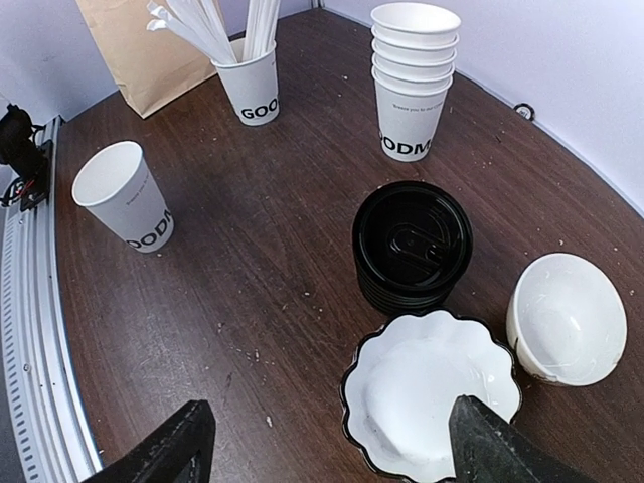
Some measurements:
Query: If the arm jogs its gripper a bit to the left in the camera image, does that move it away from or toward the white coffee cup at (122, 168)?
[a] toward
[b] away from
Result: a
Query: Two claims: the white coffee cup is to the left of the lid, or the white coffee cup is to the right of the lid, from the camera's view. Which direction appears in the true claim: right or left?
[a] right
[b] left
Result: b
